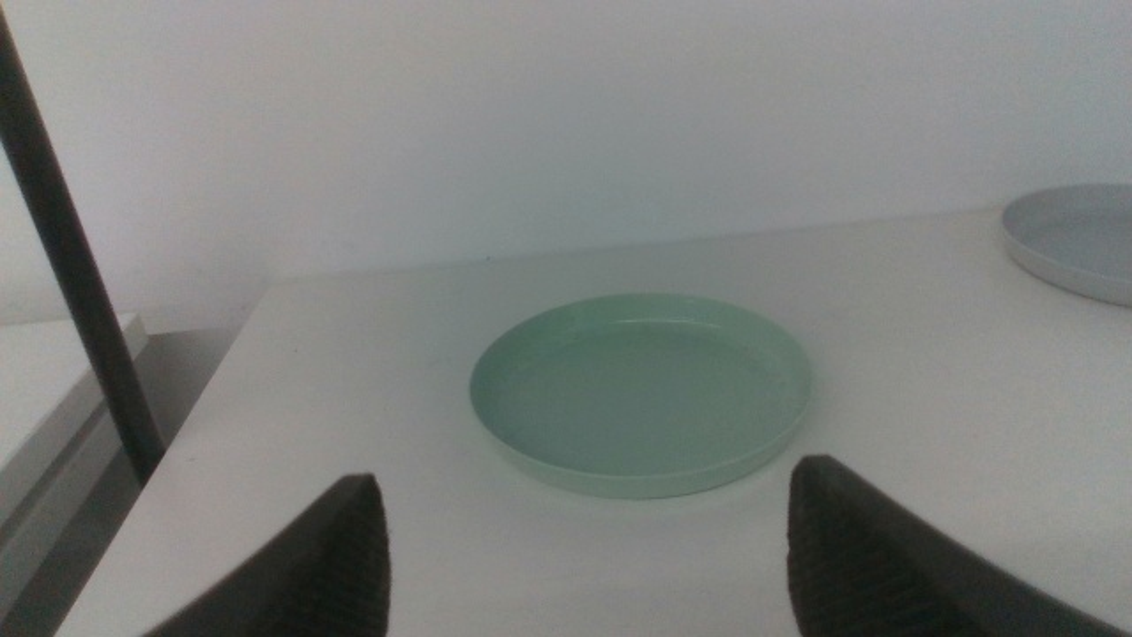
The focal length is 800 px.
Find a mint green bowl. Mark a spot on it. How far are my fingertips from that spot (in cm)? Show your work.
Where the fingertips would meet: pixel (591, 526), depth ≈ 11.9 cm
Mint green bowl: pixel (642, 388), depth ≈ 46.6 cm
Forward = object depth - fingertip depth = 46.6 - 11.9 = 34.7 cm
Right of the fingertips ≈ 4.1 cm
Down from the fingertips ≈ 1.0 cm
Total distance = sqrt(forward^2 + right^2 + down^2) = sqrt(34.7^2 + 4.1^2 + 1.0^2) = 35.0 cm
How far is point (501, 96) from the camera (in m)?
0.602
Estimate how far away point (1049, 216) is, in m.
0.641
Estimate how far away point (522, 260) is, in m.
0.663
